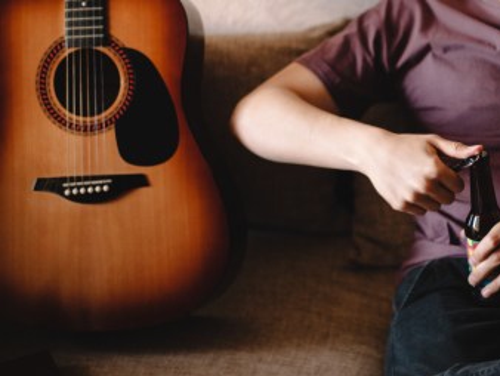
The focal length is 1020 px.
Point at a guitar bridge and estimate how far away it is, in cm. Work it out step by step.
Location: (90, 187)
Edge pixels: (33, 188), (148, 184)
Span in the image = √((148 − 33)² + (188 − 184)²) = 115 px
Physical span ≈ 18.1 cm
Depth = focal length × physical span / span in the image = 1020 × 18.1 / 115 = 160.5 cm
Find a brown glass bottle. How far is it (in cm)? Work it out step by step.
Location: (481, 203)
Edge pixels: (472, 270), (485, 151)
Span in the image = √((485 − 472)² + (270 − 151)²) = 120 px
Physical span ≈ 16.9 cm
Depth = focal length × physical span / span in the image = 1020 × 16.9 / 120 = 143.7 cm
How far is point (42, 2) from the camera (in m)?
1.634
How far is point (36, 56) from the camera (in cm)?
162.6
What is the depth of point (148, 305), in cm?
161.3
